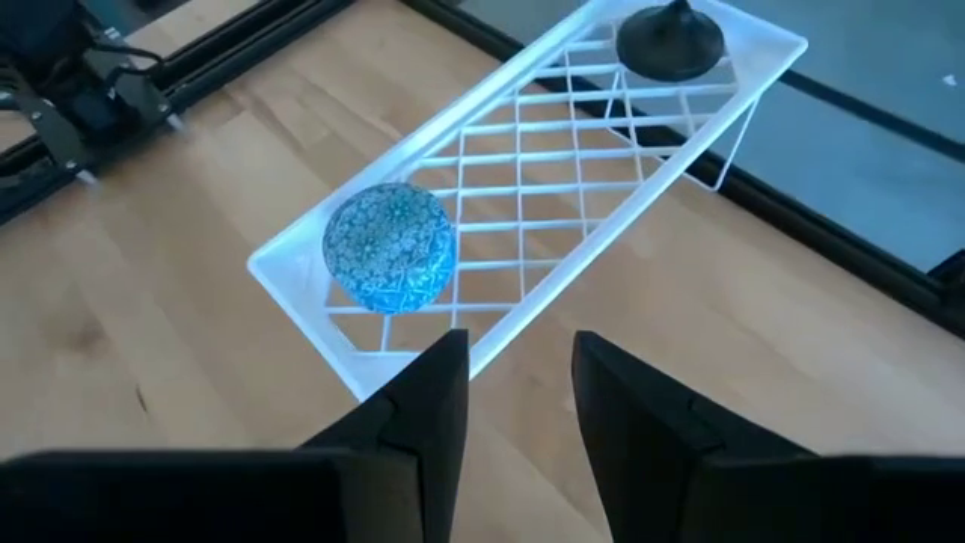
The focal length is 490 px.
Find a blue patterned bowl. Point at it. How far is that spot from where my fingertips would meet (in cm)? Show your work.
Where the fingertips would meet: at (528, 353), depth ≈ 10.9 cm
Blue patterned bowl: at (389, 245), depth ≈ 22.8 cm
Forward = object depth - fingertip depth = 22.8 - 10.9 = 11.9 cm
Right of the fingertips ≈ -5.3 cm
Down from the fingertips ≈ -3.0 cm
Distance = √(forward² + right² + down²) = √(11.9² + (-5.3)² + (-3.0)²) = 13.4 cm
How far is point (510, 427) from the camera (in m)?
0.364
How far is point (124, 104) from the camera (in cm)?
52.2
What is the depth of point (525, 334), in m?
0.398
